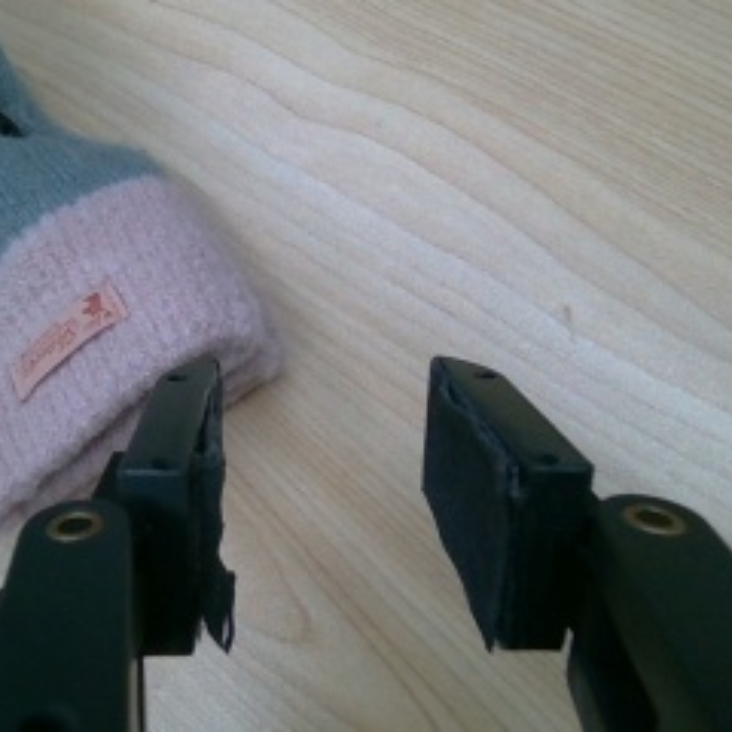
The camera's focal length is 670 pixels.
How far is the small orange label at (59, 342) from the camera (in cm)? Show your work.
Actual size ≈ 3.3 cm
Edges: (13, 380), (117, 296)
Size in pixels = √((117 − 13)² + (380 − 296)²) = 134 px
Depth = focal length × actual size ÷ size in pixels = 670 × 3.3 ÷ 134 = 16.5 cm
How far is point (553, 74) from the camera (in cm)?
18.8
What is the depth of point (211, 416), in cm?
9.1
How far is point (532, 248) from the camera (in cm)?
17.4
